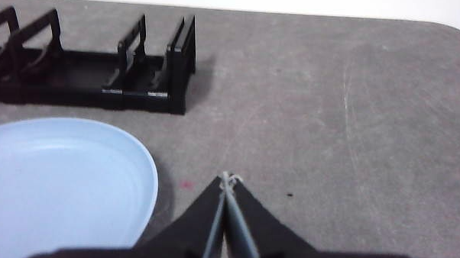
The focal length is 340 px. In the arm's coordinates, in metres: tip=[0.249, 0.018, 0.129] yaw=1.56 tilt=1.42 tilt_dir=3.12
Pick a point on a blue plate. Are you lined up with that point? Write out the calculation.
Blue plate: pixel (67, 183)
Going straight down, the gripper lands: below the image
Gap right in the image ≈ -0.128 m
Gap up in the image ≈ 0.123 m
Image right, in the arm's axes = (cos(yaw), sin(yaw)) = (cos(1.56), sin(1.56)) = (0.011, 1.000)
Image up, in the arm's axes = (-sin(yaw), cos(yaw)) = (-1.000, 0.011)
Move = gap right · image right + gap up · image up = -0.128 · (0.011, 1.000) + 0.123 · (-1.000, 0.011) = (-0.124, -0.127) m
Target = tip + move = (0.249, 0.018) + (-0.124, -0.127) = (0.125, -0.109) m
Length of the move = √((-0.124)² + (-0.127)²) = 0.177 m
Lined up (within 0.02 m)? 0.177 ≥ 0.02, so no
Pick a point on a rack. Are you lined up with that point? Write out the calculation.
Rack: pixel (128, 79)
Going straight down, the gripper lands: below the image
Gap right in the image ≈ -0.114 m
Gap up in the image ≈ 0.279 m
Image right, in the arm's axes = (cos(yaw), sin(yaw)) = (cos(1.56), sin(1.56)) = (0.011, 1.000)
Image up, in the arm's axes = (-sin(yaw), cos(yaw)) = (-1.000, 0.011)
Move = gap right · image right + gap up · image up = -0.114 · (0.011, 1.000) + 0.279 · (-1.000, 0.011) = (-0.280, -0.111) m
Target = tip + move = (0.249, 0.018) + (-0.280, -0.111) = (-0.031, -0.093) m
Length of the move = √((-0.280)² + (-0.111)²) = 0.301 m
Lined up (within 0.02 m)? 0.301 ≥ 0.02, so no
